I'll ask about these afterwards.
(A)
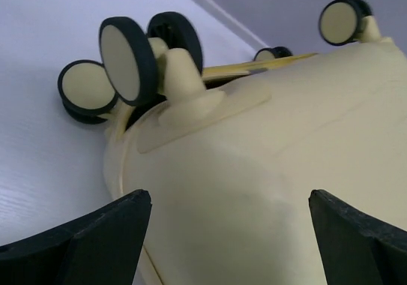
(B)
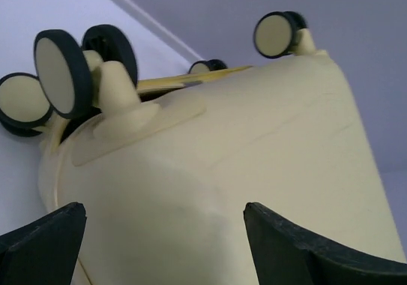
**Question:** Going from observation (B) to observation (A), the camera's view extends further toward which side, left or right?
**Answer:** Left.

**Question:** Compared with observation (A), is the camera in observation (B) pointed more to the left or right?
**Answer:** Right.

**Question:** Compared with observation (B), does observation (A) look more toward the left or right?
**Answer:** Left.

